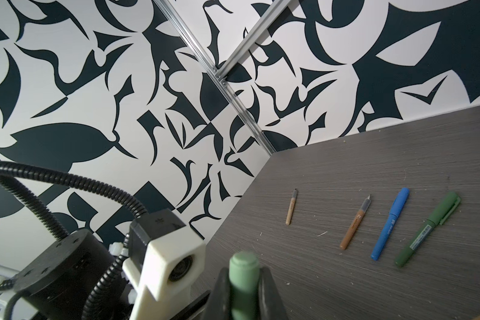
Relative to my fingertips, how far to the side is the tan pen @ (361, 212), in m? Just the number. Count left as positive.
-0.230
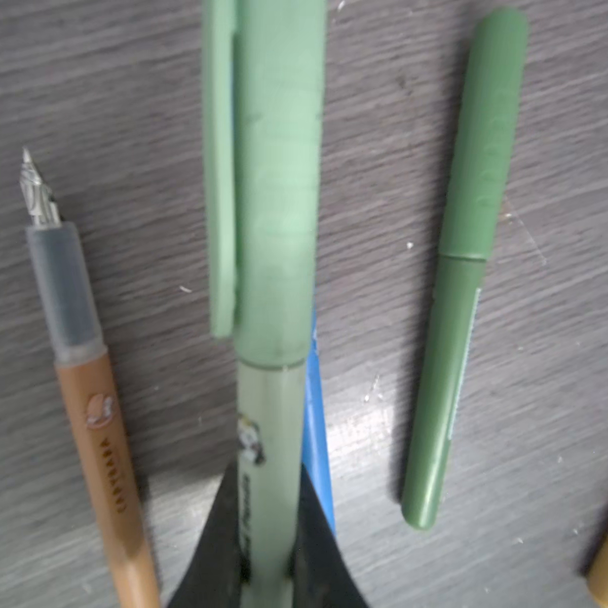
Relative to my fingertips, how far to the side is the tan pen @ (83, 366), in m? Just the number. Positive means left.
0.042
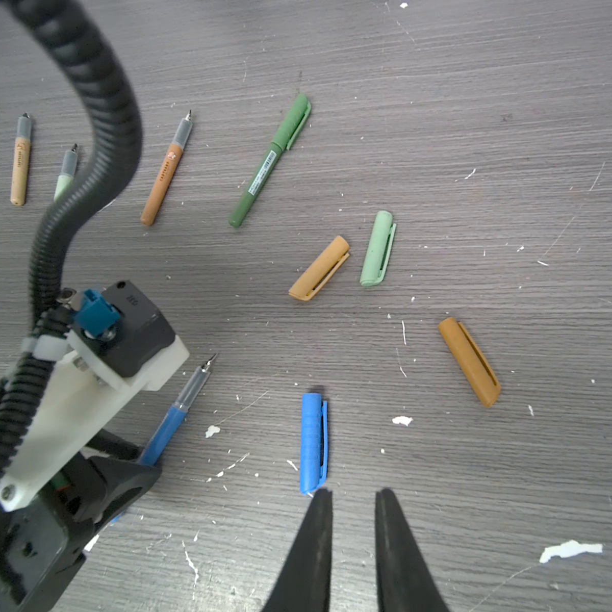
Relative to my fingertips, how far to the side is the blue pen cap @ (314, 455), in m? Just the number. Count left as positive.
0.024
